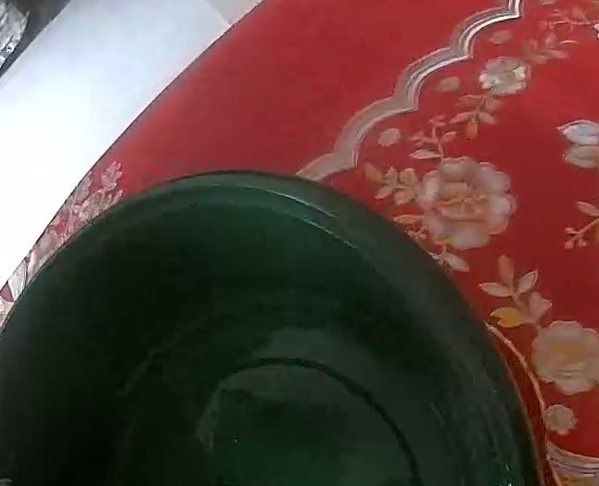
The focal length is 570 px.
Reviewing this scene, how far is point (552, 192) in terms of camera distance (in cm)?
23.3

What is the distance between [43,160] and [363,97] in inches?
78.64

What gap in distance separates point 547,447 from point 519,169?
125mm

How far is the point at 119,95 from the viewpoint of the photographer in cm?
194.1

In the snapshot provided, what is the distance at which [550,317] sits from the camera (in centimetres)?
20.9

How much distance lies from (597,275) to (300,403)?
13.1 centimetres

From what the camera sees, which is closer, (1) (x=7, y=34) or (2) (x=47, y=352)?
(2) (x=47, y=352)

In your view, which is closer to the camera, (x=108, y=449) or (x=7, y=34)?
(x=108, y=449)

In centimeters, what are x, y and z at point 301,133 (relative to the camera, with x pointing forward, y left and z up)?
(31.9, 0.0, 6.2)

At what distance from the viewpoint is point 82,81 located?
2167mm

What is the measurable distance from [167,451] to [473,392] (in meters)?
0.12

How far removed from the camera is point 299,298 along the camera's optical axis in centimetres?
16.4

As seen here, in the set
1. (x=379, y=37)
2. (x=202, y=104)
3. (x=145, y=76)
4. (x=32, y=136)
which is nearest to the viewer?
(x=379, y=37)

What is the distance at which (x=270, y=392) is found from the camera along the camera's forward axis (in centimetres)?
17.1

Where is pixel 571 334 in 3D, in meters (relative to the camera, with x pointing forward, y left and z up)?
(0.201, -0.105, -0.033)

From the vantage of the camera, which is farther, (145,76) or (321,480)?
(145,76)

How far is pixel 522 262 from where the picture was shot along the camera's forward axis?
225 mm

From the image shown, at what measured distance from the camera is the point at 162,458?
179mm

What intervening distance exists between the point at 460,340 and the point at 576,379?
121 mm

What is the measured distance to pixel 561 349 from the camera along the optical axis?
0.658 feet

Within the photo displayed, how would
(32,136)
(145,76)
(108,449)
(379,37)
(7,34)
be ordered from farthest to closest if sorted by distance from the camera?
1. (7,34)
2. (32,136)
3. (145,76)
4. (379,37)
5. (108,449)

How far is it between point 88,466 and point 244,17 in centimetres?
34.3

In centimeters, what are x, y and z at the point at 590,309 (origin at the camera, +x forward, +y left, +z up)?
(20.2, -11.3, -2.3)
